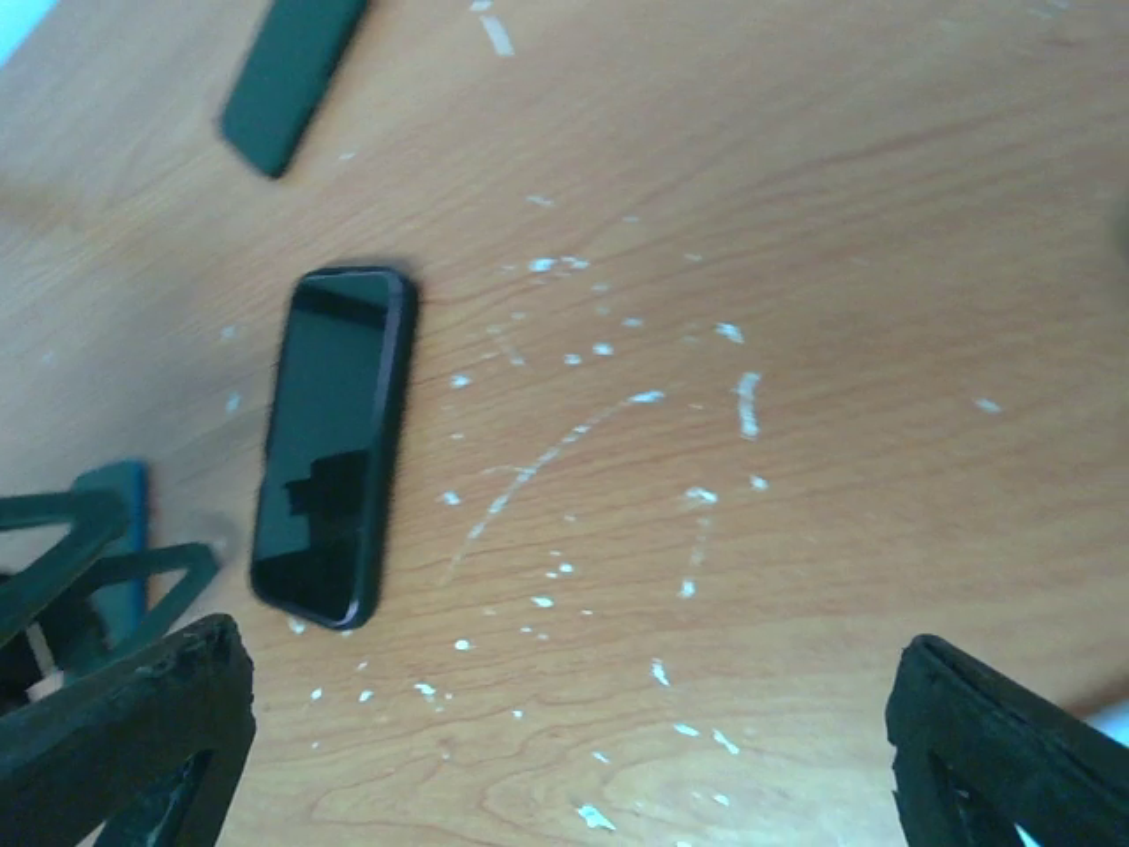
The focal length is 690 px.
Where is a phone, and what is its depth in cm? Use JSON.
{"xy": [323, 510], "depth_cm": 28.9}
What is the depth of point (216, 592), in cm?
34.3
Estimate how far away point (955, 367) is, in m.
0.185
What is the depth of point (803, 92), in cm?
21.5
